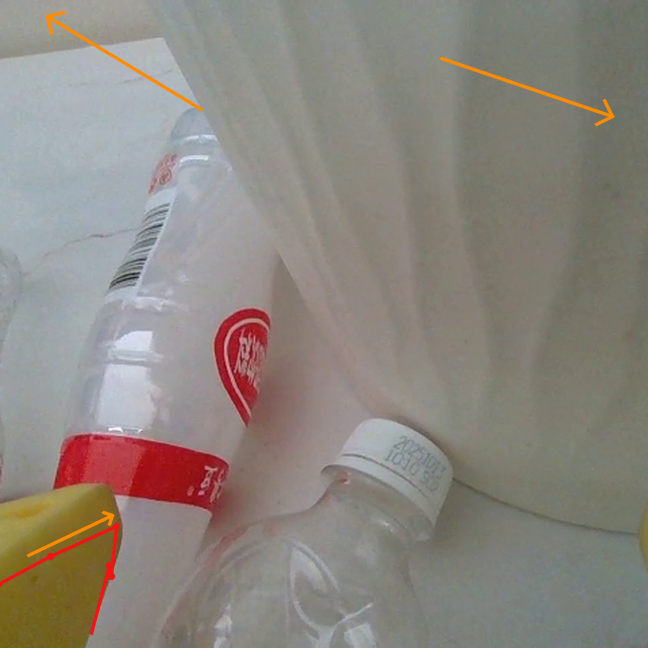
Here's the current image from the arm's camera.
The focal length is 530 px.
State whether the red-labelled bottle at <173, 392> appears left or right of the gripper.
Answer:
Left.
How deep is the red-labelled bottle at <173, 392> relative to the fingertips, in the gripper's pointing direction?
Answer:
5.1 cm.
